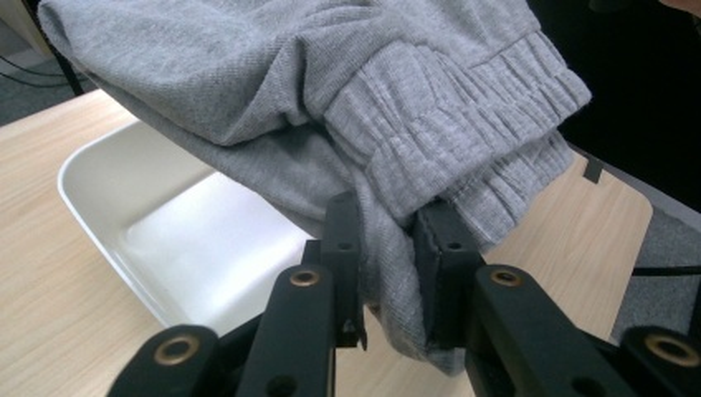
[request] Quick one: depth of the spot at pixel (43,262)?
[a] 307 mm
[b] 522 mm
[c] 1515 mm
[d] 890 mm
[reply] a
[request] Need the closer of the spot at pixel (410,19) and the spot at pixel (528,257) to the camera.
[a] the spot at pixel (410,19)
[b] the spot at pixel (528,257)
[reply] a
[request] How far does the spot at pixel (607,177) lie from the point of view of this shot?
[a] 294 mm
[b] 1346 mm
[c] 488 mm
[d] 810 mm
[reply] c
[request] At what distance from the camera does the spot at pixel (549,356) appear?
[a] 107 mm
[b] 52 mm
[reply] b
[request] Which is closer to the camera if you compare the spot at pixel (564,379) and the spot at pixel (432,20)?
[a] the spot at pixel (432,20)
[b] the spot at pixel (564,379)
[reply] b
[request] How far off is the spot at pixel (607,177) from the spot at pixel (410,19)?
[a] 896 mm
[b] 506 mm
[reply] b
